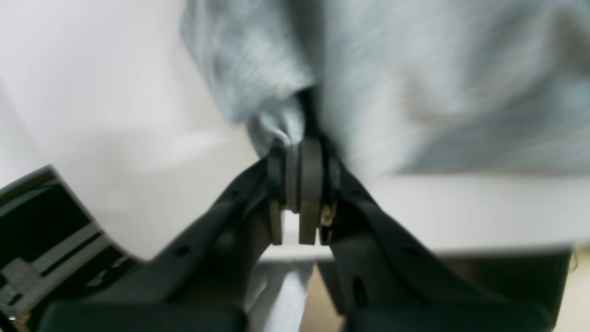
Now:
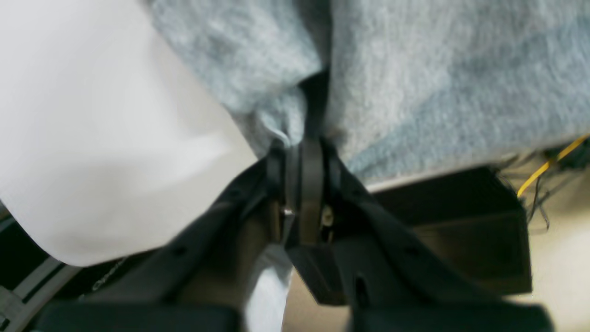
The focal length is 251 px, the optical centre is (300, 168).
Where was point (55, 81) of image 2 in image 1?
[168, 96]
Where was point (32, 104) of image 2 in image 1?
[134, 114]
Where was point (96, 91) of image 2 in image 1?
[212, 112]
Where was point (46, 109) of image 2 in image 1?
[149, 120]
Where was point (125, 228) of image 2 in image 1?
hidden
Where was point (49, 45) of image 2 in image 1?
[172, 63]
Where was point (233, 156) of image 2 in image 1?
hidden
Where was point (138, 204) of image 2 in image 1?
hidden
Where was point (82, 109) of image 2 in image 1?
[190, 126]
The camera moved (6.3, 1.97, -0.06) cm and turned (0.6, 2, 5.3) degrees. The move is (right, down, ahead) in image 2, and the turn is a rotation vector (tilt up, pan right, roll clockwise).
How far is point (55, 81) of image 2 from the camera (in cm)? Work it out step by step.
In image 1: (168, 96)
Lens distortion: small
Corrected for the turn = (168, 96) rotated by (-0.6, -2, -5.3) degrees = (151, 111)
Parallax in x = 151 - 55 = 96 px
Pixels from centre = 151 - 300 = -149 px
Depth = (focal length * move right - pixels from centre * move ahead) / parallax = (251 * 6.3 - (-149) * (-0.06)) / 96 = (1581.3 - 8.94) / 96 = 1572.36 / 96 = 16.4 cm
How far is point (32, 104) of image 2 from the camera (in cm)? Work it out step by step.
In image 1: (134, 114)
Lens distortion: too large to triangulate
Estimated depth ~ 17.3 cm
